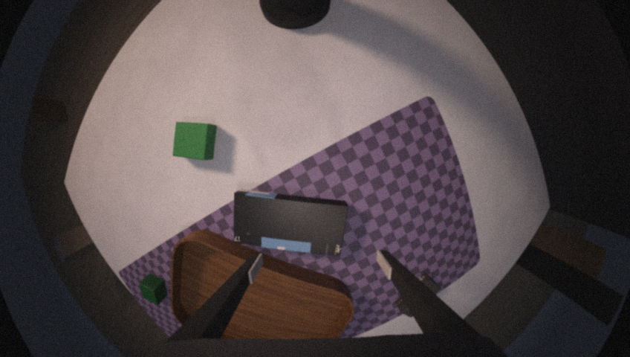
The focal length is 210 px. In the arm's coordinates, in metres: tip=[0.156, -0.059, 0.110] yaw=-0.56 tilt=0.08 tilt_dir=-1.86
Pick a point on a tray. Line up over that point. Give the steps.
Tray: at (263, 298)
Spot straight below the gripper: (316, 213)
Offset right in the image ~ -0.080 m
Offset up in the image ~ -0.135 m
Image right, in the arm's axes = (cos(yaw), sin(yaw)) = (cos(-0.56), sin(-0.56)) = (0.847, -0.531)
Image up, in the arm's axes = (-sin(yaw), cos(yaw)) = (0.531, 0.847)
Move = offset right * image right + offset up * image up = -0.080 * (0.847, -0.531) + (-0.135) * (0.531, 0.847) = (-0.139, -0.072) m
Goal = tip + move = (0.156, -0.059) + (-0.139, -0.072) = (0.017, -0.131) m
Distance to move = sqrt((-0.139)**2 + (-0.072)**2) = 0.157 m
Lined up to begin with (within 0.02 m)? 0.157 >= 0.02, so no
